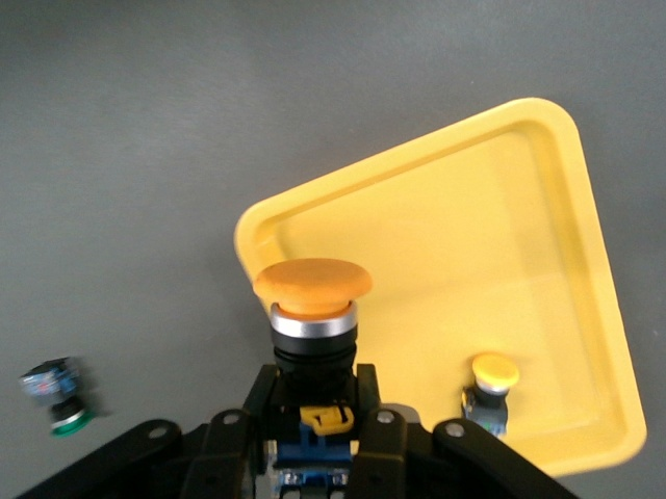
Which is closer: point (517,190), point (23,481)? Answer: Point (517,190).
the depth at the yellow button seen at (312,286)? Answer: ~130 millimeters.
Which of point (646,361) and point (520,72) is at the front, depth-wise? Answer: Point (520,72).
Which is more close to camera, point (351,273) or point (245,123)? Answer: Point (351,273).
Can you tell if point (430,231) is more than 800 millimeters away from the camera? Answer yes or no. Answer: No.
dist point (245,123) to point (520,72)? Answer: ~213 millimeters.
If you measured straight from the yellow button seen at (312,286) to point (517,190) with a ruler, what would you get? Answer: ~247 millimeters.
